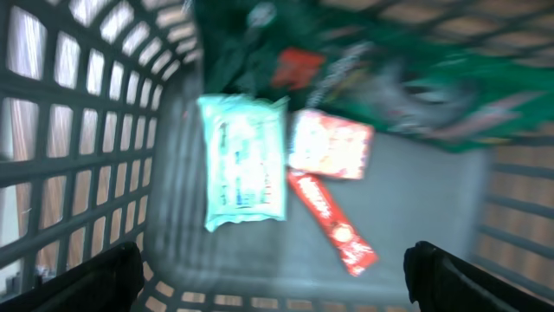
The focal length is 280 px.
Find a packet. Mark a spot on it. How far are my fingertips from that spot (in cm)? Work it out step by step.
Where the fingertips would meet: pixel (274, 256), depth: about 9.5 cm
Packet: pixel (243, 120), depth: about 25.5 cm
Forward = object depth - fingertip depth = 25.5 - 9.5 = 16.0 cm
Right of the fingertips: about -3.0 cm
Down from the fingertips: about -6.7 cm
Distance = sqrt(forward^2 + right^2 + down^2) = sqrt(16.0^2 + (-3.0)^2 + (-6.7)^2) = 17.6 cm
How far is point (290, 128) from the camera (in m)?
0.271
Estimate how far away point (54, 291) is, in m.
0.062
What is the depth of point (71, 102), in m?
0.141
